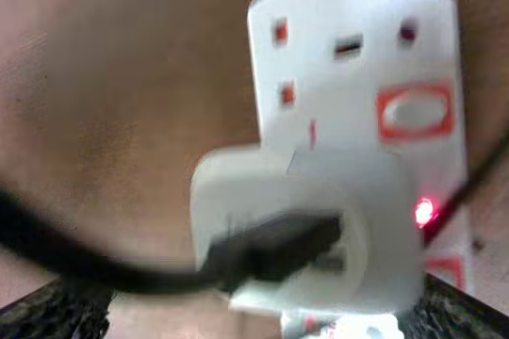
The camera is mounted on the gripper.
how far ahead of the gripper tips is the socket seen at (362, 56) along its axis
Approximately 3.2 cm
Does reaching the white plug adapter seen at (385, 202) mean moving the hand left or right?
Right
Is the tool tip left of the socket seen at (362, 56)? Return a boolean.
True
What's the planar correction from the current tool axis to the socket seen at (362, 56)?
3.4 cm to the right; 6.3 cm up
